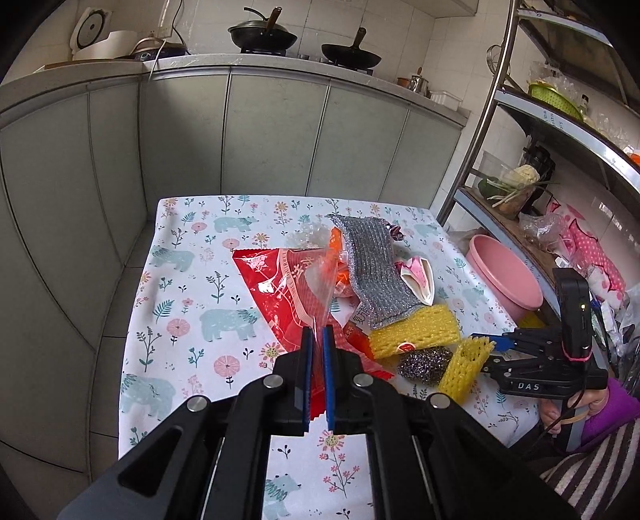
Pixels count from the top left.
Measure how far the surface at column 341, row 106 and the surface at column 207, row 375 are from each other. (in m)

1.057

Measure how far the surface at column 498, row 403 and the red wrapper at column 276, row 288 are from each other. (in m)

0.279

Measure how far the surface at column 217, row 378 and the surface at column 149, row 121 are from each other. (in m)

1.037

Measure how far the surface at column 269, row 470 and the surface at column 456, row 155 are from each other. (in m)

1.492

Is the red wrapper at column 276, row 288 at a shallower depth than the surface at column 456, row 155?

yep

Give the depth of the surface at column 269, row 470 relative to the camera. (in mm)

133

